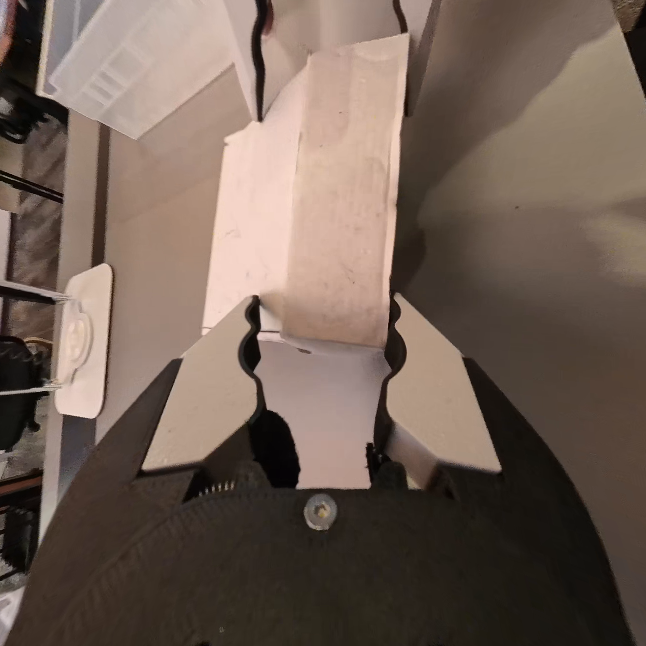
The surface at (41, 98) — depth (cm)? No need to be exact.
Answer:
The camera is 168 cm from the surface at (41, 98).
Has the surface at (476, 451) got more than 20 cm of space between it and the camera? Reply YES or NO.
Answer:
NO
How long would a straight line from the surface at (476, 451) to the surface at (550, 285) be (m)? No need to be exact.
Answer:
Roughly 0.13 m in a straight line.
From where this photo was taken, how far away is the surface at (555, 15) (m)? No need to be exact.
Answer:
About 0.16 m from the camera.
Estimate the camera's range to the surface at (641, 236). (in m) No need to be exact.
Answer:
The camera is 0.13 m from the surface at (641, 236).
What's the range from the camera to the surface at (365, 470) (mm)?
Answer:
Approximately 187 mm.
